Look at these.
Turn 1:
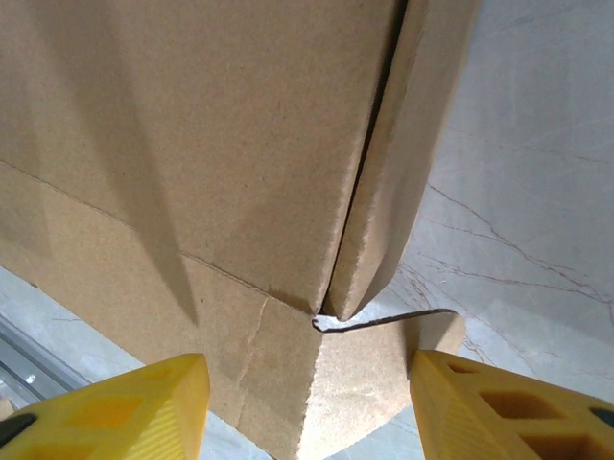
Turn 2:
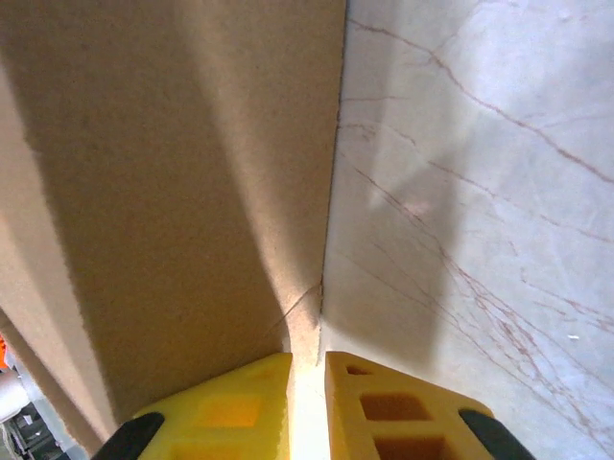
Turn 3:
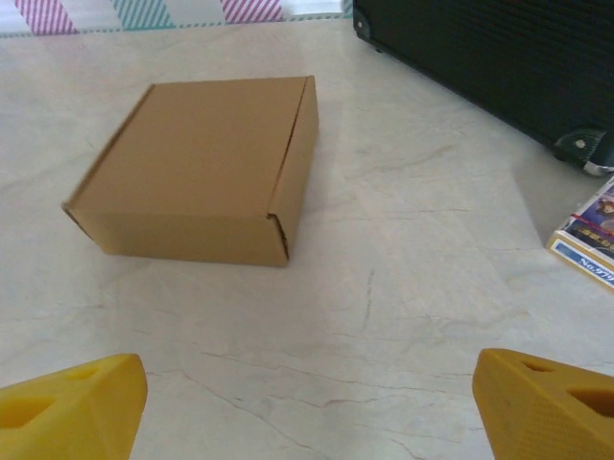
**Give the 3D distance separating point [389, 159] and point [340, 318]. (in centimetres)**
Approximately 14.7 centimeters.

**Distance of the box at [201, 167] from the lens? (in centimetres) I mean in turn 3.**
Approximately 26.0 centimeters.

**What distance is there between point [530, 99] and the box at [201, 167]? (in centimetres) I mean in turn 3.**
Approximately 24.5 centimeters.

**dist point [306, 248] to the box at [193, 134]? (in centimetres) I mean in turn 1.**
Approximately 3.2 centimeters.

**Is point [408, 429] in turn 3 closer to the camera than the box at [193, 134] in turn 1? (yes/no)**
No.

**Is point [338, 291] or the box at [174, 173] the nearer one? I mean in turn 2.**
The box at [174, 173].

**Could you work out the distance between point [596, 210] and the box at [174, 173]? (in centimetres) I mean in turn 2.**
Approximately 5.9 centimeters.

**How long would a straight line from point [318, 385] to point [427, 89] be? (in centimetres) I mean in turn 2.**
Approximately 8.6 centimeters.

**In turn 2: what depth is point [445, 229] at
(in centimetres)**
Approximately 6.7 centimeters.

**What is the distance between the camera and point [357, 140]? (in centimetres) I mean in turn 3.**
Approximately 33.4 centimeters.

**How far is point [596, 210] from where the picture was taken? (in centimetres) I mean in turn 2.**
Approximately 5.2 centimeters.

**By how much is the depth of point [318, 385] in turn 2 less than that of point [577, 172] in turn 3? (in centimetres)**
16.8 centimeters.

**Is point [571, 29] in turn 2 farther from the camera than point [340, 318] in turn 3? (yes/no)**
No.

